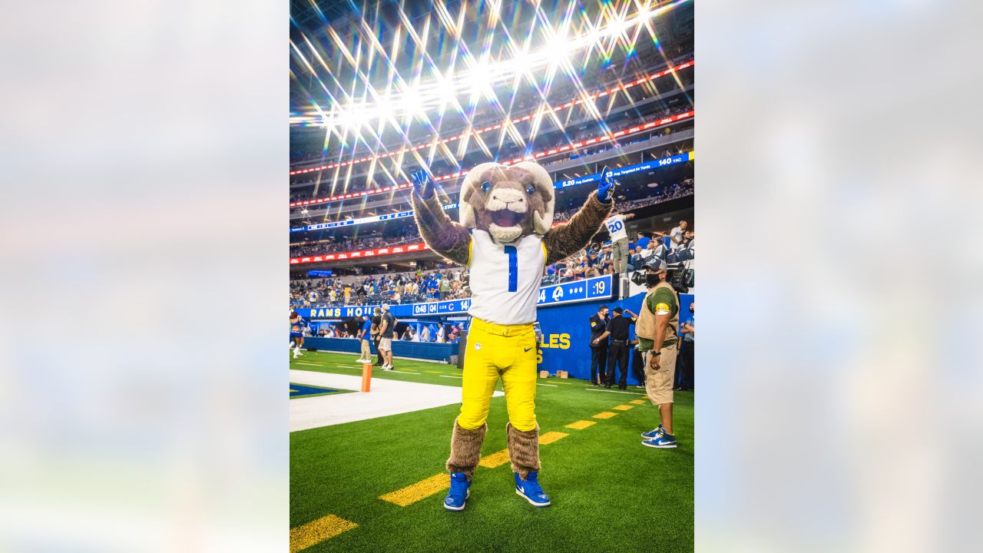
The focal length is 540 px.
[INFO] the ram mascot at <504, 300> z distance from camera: 9.8 ft.
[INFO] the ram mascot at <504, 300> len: 6.4 ft.
